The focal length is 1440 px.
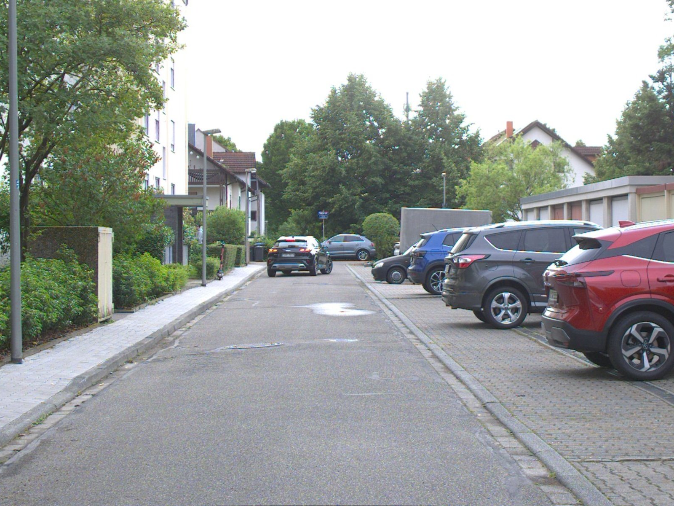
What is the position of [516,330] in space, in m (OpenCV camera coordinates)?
(2.75, 1.18, 22.17)

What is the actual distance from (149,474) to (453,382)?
19.4ft

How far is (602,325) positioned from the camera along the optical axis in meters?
14.6

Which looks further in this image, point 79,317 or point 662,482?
point 79,317

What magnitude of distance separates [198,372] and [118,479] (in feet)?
21.8

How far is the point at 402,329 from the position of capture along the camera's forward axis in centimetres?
2218

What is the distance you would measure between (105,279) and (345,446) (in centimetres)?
1299

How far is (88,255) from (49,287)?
14.4ft

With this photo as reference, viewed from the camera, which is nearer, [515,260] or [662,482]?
[662,482]

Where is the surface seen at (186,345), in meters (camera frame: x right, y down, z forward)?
(-2.11, 1.28, 20.18)

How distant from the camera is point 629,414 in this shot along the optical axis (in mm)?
12191

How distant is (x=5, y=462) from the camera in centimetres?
971

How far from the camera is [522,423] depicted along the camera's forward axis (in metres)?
11.6

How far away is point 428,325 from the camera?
23.6 m

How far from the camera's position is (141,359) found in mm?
17845

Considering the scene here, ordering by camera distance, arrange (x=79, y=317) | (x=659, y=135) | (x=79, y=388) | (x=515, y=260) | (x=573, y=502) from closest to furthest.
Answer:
(x=573, y=502) < (x=79, y=388) < (x=79, y=317) < (x=515, y=260) < (x=659, y=135)

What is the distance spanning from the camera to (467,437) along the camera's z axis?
10787 mm

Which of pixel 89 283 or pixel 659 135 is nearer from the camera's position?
pixel 89 283

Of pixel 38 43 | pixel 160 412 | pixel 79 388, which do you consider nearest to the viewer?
pixel 160 412

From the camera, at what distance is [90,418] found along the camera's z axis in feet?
39.3

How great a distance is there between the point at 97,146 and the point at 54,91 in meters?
3.02

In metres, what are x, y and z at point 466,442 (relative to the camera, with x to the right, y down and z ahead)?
(0.94, 1.36, 10.45)

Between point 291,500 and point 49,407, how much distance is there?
16.2 ft
